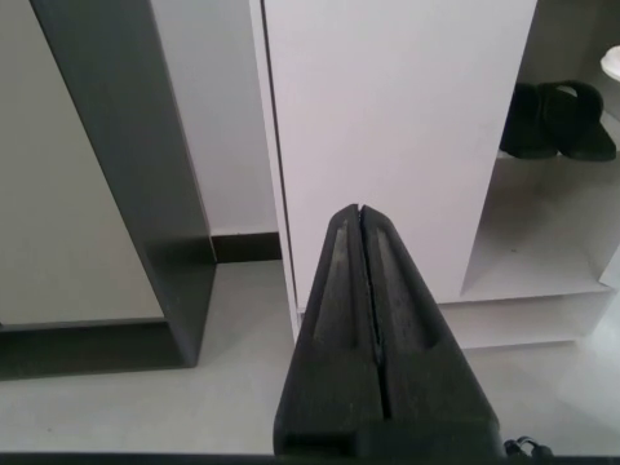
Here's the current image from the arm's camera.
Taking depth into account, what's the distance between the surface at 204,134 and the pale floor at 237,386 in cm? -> 32.3 centimeters
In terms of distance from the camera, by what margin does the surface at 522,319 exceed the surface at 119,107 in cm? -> 15.1 centimeters
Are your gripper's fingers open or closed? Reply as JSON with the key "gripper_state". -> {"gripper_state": "closed"}
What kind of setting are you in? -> Indoors, by some cabinets
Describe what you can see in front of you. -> Your black gripper points ahead over a pale floor towards a large white cabinet panel. On the right are open white shelves with a pair of dark slippers on one of them, and a white item is partly in view at the edge. On the left is a piece of furniture with a beige front and a dark grey side.
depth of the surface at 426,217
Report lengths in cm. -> 39.6 centimeters
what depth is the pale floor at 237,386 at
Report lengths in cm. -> 52.3 centimeters
